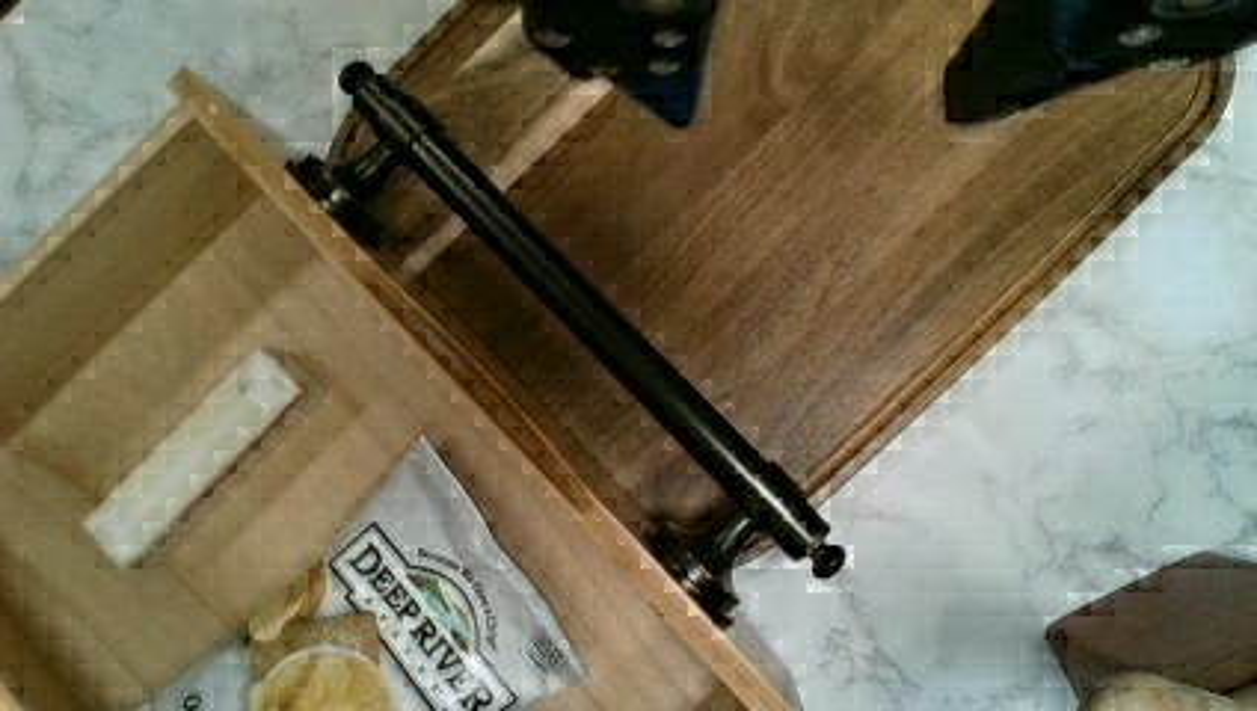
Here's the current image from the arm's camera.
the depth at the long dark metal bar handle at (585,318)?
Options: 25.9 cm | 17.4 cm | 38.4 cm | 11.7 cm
38.4 cm
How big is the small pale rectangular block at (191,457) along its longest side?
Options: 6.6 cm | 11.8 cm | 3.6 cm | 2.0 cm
11.8 cm
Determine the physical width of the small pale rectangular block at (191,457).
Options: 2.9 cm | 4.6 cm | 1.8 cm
2.9 cm
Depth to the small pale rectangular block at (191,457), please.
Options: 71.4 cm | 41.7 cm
41.7 cm
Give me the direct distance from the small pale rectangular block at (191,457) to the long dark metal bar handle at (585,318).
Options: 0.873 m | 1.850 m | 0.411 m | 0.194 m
0.194 m
